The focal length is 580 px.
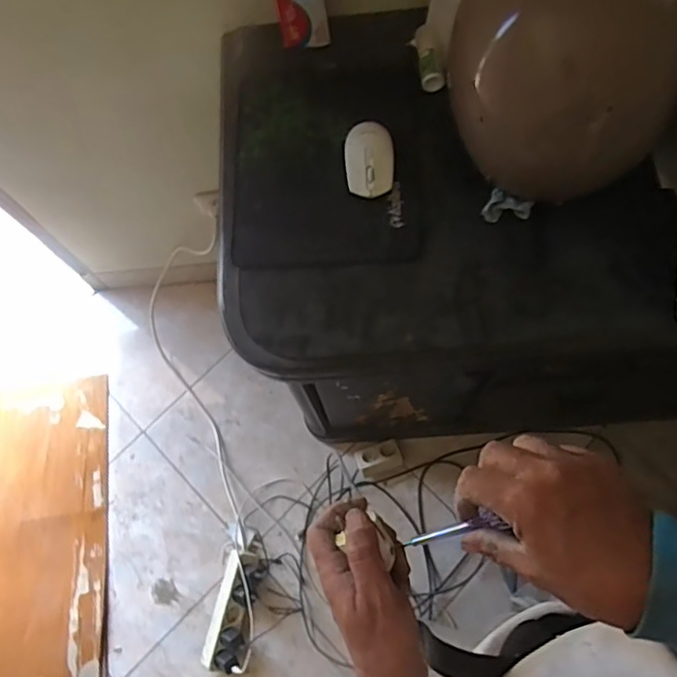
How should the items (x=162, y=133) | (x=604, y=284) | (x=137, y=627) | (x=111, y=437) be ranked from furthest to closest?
(x=111, y=437)
(x=137, y=627)
(x=162, y=133)
(x=604, y=284)

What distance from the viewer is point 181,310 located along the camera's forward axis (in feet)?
4.959

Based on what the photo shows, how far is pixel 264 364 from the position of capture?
0.668 meters

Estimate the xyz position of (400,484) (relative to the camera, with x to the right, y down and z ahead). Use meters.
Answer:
(0.150, 0.351, 1.390)

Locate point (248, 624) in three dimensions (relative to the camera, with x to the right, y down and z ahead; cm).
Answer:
(-19.7, 62.7, 127.1)

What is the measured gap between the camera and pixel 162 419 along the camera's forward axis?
149.3 centimetres

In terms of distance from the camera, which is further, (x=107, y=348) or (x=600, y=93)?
(x=107, y=348)

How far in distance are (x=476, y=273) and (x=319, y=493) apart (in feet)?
2.909

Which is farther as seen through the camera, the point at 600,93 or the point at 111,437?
the point at 111,437

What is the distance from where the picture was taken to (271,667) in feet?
4.313

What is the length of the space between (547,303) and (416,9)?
1.516ft

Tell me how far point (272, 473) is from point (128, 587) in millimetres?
421

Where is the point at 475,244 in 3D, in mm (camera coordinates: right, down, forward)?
(161, -110, 682)

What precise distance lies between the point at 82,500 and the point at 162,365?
38.1cm

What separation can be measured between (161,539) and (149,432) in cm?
26.3

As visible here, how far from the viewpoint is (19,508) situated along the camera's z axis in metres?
1.426

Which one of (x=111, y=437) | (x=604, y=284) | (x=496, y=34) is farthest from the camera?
(x=111, y=437)

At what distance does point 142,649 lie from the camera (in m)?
1.322

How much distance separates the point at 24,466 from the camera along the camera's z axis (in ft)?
4.764

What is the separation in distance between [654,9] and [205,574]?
134.3cm

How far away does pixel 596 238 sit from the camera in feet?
2.228

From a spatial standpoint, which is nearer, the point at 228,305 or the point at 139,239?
the point at 228,305

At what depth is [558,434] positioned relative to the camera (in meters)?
1.379
